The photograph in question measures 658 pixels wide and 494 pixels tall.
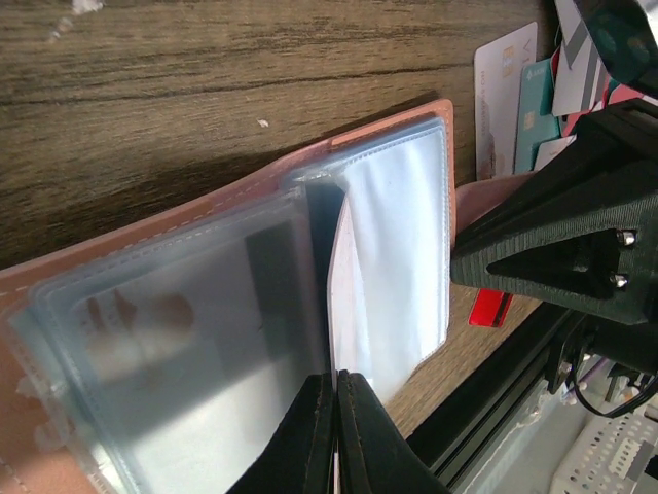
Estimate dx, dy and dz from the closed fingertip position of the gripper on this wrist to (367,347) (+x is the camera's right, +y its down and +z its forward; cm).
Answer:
(1.1, -0.1, 4.7)

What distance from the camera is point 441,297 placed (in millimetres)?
162

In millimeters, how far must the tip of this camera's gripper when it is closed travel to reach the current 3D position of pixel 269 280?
34

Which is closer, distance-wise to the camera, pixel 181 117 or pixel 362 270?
pixel 181 117

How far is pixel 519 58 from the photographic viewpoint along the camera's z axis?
17.9 centimetres

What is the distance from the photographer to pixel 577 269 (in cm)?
17.1

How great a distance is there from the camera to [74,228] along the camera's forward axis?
0.078m

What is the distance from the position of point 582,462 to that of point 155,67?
0.725 m

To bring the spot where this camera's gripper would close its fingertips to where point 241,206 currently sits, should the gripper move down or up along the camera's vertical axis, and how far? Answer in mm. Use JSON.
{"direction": "up", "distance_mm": 45}

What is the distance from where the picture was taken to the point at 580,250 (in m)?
0.167

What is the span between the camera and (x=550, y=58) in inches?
7.81

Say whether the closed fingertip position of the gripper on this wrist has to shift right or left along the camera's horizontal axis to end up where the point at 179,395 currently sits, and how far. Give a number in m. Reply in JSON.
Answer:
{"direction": "left", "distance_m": 0.039}

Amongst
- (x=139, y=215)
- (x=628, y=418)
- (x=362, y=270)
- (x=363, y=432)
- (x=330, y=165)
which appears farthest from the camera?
(x=628, y=418)

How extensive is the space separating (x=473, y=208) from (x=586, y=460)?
0.608 m

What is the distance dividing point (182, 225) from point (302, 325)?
4.8 cm

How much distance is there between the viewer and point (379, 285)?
0.451 feet

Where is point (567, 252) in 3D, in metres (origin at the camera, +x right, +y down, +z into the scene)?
(0.100, 0.001, 0.171)

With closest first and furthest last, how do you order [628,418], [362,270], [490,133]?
[362,270], [490,133], [628,418]

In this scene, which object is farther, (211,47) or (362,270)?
(362,270)

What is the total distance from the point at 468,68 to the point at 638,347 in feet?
1.168

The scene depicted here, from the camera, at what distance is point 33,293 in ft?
0.240

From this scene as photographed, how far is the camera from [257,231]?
0.101m

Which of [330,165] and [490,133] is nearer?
[330,165]

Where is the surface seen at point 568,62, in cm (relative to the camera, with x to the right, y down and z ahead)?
(12.1, -9.7, 20.5)

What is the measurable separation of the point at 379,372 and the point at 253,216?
0.276ft

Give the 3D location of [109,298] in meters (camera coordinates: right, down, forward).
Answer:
(-0.046, 0.010, 0.081)

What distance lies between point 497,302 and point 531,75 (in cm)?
12.6
